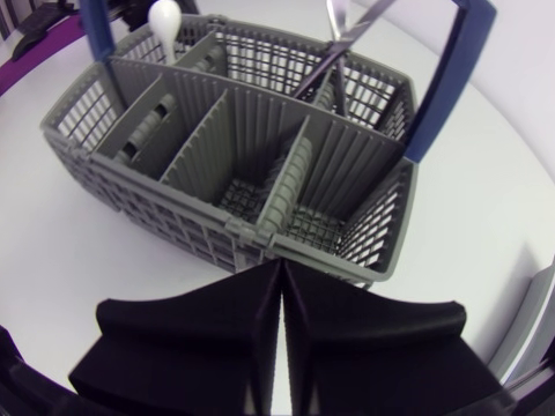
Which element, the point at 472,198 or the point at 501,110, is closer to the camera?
the point at 472,198

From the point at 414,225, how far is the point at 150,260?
250 mm

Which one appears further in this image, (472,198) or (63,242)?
(472,198)

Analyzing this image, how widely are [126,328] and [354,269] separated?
8.7cm

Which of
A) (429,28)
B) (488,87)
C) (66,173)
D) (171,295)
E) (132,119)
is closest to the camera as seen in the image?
(132,119)

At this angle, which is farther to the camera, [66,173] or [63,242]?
[66,173]

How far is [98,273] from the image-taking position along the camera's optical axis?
19.1cm

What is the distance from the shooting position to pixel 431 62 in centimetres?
39.1

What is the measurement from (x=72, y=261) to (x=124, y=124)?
0.489 feet

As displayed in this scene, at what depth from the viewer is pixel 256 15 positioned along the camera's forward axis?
0.39 metres

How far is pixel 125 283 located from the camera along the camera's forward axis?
19.2 centimetres

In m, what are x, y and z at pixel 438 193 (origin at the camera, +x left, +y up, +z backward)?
(-0.184, 0.015, -0.260)

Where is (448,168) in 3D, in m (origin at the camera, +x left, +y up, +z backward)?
(-0.214, 0.048, -0.277)

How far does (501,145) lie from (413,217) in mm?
279

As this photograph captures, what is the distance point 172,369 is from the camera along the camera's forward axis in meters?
0.04

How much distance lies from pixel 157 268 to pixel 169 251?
0.02 m

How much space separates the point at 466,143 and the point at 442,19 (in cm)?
31.2

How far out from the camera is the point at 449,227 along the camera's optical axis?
243 mm

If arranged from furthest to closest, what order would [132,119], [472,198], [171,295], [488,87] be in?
[488,87], [472,198], [171,295], [132,119]

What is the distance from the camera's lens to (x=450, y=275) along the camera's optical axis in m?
0.22

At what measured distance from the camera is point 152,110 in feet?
0.55

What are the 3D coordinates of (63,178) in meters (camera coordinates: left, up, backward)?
(0.243, 0.029, -0.223)

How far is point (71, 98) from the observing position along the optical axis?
0.484 feet
